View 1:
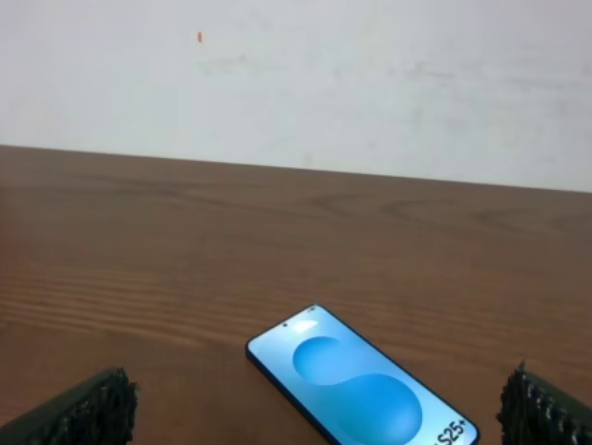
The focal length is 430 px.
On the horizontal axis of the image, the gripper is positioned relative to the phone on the left.
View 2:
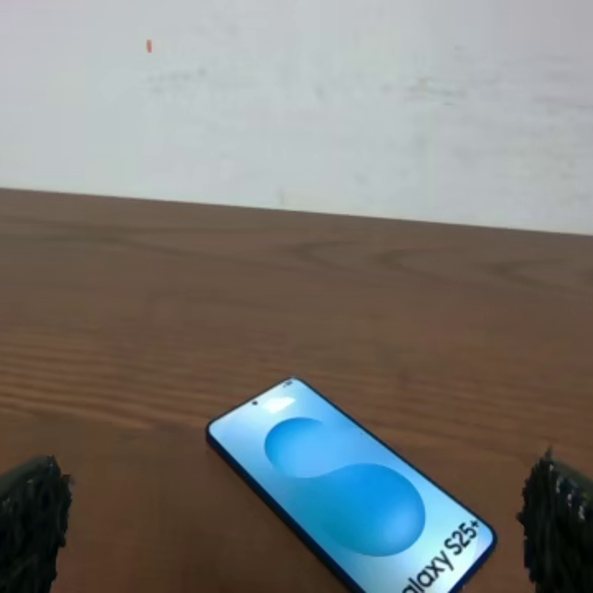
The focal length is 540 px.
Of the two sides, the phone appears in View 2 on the right.
